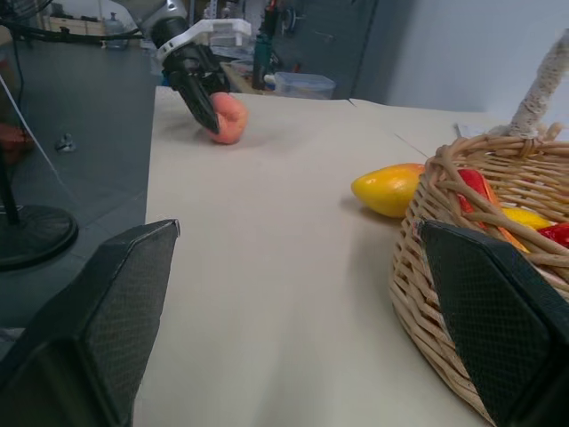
Input: What's the camera depth reading for point <163, 247>, in millimeters? Roughly is fine. Just the number.
Output: 90
Input: closer to camera: point <307, 384> or point <68, 294>?
Output: point <68, 294>
Input: Looking at this photo, what's the depth of point <477, 372>, in millimeters? Roughly is fine. Just the number.
Output: 74
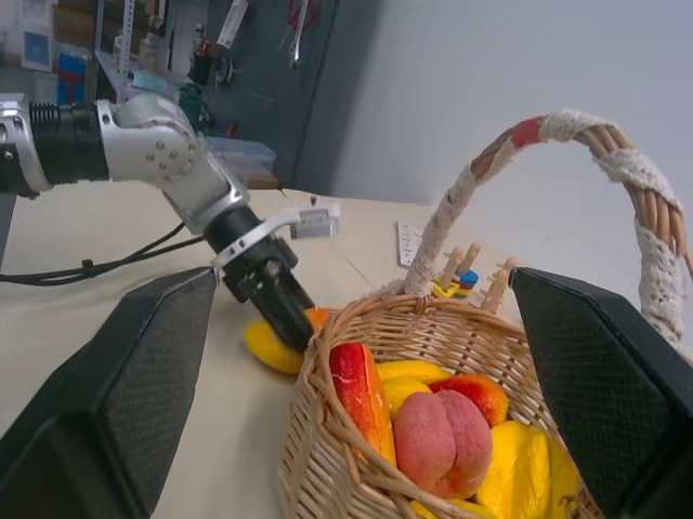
Input: What's the camera depth reading for point <175, 373>, in millimeters? Roughly is fine. Just the number.
Output: 76
Input: closer to camera: point <112, 357> or point <207, 169>?
Output: point <112, 357>
Input: Looking at this photo, what's the depth of point <562, 117>, in millimeters? Roughly is fine. Just the number.
Output: 201
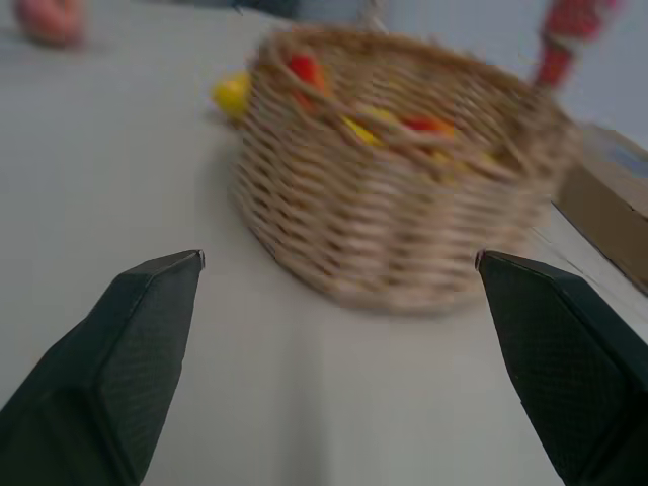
Input: What's the camera depth reading for point <285, 77>, in millimeters? Roughly is fine. Just the number.
Output: 182
Input: closer to camera: point <559, 232> or point <148, 292>?
Output: point <148, 292>
Input: Looking at this photo, what's the depth of point <332, 360>, in millimeters? Roughly is fine. Just the number.
Output: 190
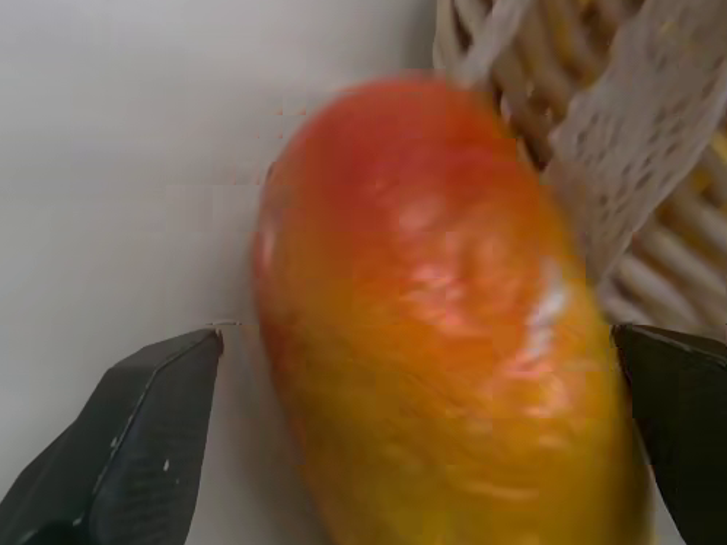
Input: What's the camera depth reading for point <408, 312>, in millimeters? Roughly is fine. Just the number.
Output: 72
Input: Looking at this photo, what's the depth of point <611, 181>, in millimeters? Roughly is fine. Just the number.
Output: 100
